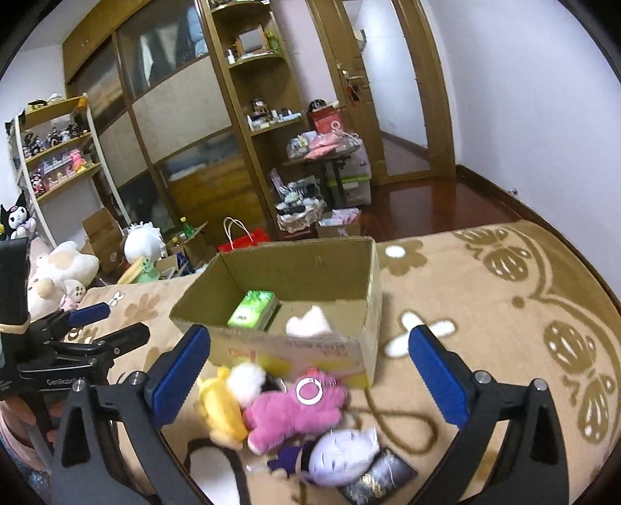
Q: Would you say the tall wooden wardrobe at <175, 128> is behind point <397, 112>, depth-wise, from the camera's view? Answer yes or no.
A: No
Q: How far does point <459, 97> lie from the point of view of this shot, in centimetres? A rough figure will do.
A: 127 centimetres
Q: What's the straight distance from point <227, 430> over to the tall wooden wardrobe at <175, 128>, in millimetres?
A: 1507 millimetres
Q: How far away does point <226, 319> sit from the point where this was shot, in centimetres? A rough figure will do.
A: 37 centimetres
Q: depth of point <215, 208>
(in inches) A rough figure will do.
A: 59 inches
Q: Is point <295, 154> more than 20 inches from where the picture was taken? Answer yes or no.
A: Yes
